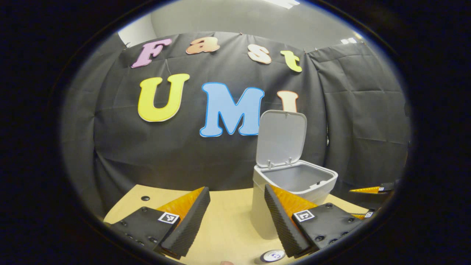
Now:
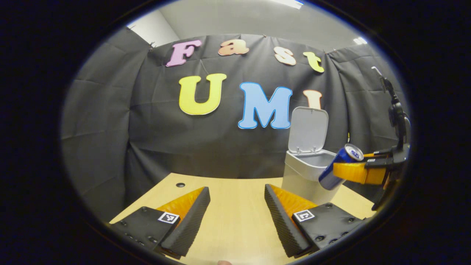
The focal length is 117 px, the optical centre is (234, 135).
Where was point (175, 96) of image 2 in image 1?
[135, 101]
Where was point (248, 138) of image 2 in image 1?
[212, 147]
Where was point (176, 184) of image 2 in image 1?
[141, 198]
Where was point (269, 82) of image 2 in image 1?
[238, 82]
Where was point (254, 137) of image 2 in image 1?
[219, 146]
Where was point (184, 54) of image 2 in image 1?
[151, 54]
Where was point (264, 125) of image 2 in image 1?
[231, 132]
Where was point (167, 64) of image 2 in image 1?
[133, 66]
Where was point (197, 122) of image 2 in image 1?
[156, 130]
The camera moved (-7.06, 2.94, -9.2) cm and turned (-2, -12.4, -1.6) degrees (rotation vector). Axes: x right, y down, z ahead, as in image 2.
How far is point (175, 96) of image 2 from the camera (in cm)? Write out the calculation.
Match in image 1: (135, 101)
Lens distortion: too large to triangulate
Estimated depth ~ 71.7 cm
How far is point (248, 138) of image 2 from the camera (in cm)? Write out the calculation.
Match in image 1: (212, 147)
Lens distortion: small
With the camera's turn undone = (212, 147) rotated by (2, 12.4, 1.6) degrees = (237, 142)
Shift in x = 237 - 248 = -11 px
Pixels from centre = 237 - 234 = 3 px
Depth = (focal length * move right - pixels from centre * move ahead) / shift = (117 * (-7.06) - 3 * (-9.2)) / (-11) = (-826.02 - (-27.6)) / (-11) = -798.42 / (-11) = 72.6 cm
